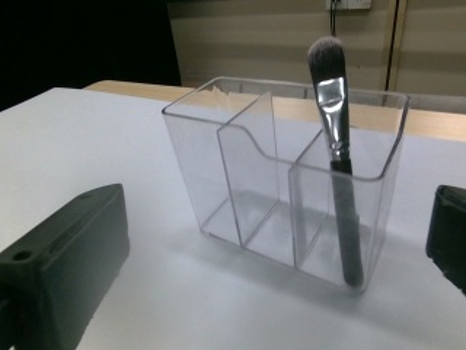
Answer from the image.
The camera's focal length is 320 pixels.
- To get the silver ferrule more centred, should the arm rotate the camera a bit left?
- no
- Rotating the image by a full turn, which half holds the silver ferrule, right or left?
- right
